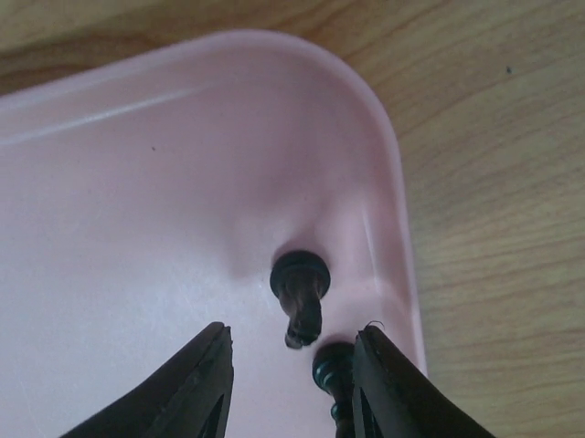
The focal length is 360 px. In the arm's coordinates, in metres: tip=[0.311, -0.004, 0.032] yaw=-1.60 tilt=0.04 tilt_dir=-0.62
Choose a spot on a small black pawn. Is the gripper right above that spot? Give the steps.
Small black pawn: pixel (334, 359)
Where the gripper would land: (296, 345)
Gap right in the picture: about 0.013 m
Gap up in the picture: about -0.022 m
Picture right, in the arm's axes = (cos(yaw), sin(yaw)) = (cos(-1.60), sin(-1.60)) = (-0.029, -1.000)
Picture up, in the arm's axes = (-sin(yaw), cos(yaw)) = (1.000, -0.029)
Move = gap right * picture right + gap up * picture up = 0.013 * (-0.029, -1.000) + (-0.022) * (1.000, -0.029) = (-0.022, -0.012) m
Target = tip + move = (0.311, -0.004) + (-0.022, -0.012) = (0.289, -0.016) m
Distance to move = sqrt((-0.022)^2 + (-0.012)^2) = 0.025 m
Lined up (within 0.02 m)? 0.025 >= 0.02, so no
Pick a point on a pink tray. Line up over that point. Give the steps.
Pink tray: pixel (161, 171)
Where the gripper would land: (296, 345)
Gap right in the picture: about -0.036 m
Gap up in the picture: about 0.042 m
Picture right, in the arm's axes = (cos(yaw), sin(yaw)) = (cos(-1.60), sin(-1.60)) = (-0.029, -1.000)
Picture up, in the arm's axes = (-sin(yaw), cos(yaw)) = (1.000, -0.029)
Move = gap right * picture right + gap up * picture up = -0.036 * (-0.029, -1.000) + 0.042 * (1.000, -0.029) = (0.043, 0.035) m
Target = tip + move = (0.311, -0.004) + (0.043, 0.035) = (0.354, 0.031) m
Distance to move = sqrt(0.043^2 + 0.035^2) = 0.055 m
Lined up before moving (within 0.02 m)? 0.055 >= 0.02, so no
